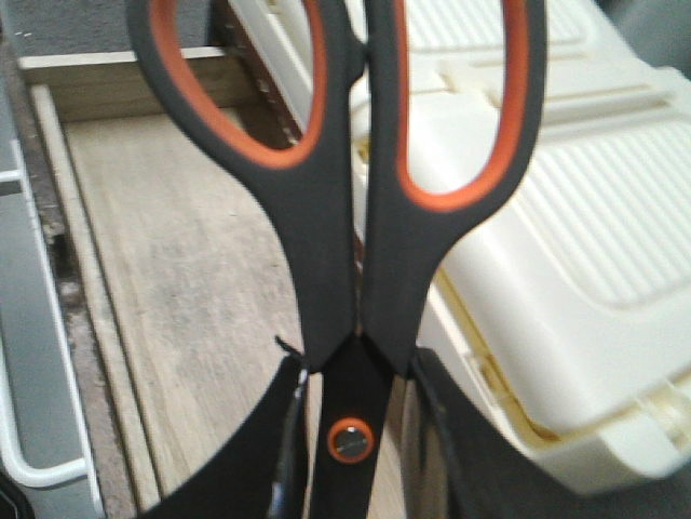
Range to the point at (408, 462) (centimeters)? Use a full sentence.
Relative to the camera, the point at (408, 462) sits at a depth of 8.5 centimetres.
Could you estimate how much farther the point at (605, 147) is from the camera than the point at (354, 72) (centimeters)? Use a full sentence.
Along the viewing axis, the point at (605, 147) lies beyond the point at (354, 72) by 23.2 centimetres.
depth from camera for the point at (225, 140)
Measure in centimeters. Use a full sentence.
From the lens, the point at (225, 140) is about 9.5 centimetres away.
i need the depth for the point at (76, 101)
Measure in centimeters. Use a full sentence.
In camera coordinates, the point at (76, 101) has a depth of 35.1 centimetres.
